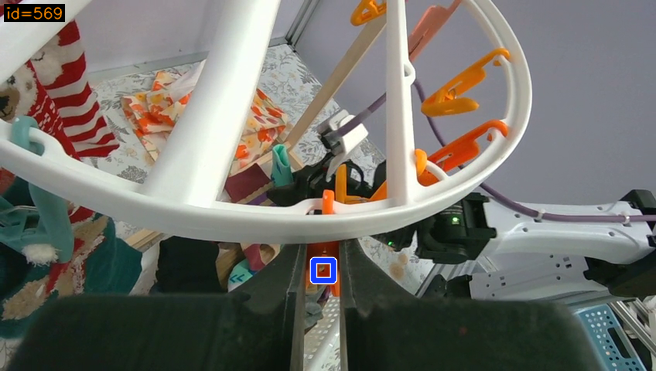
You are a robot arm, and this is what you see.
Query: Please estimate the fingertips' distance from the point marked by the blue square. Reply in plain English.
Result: Looks like 2.3 centimetres.
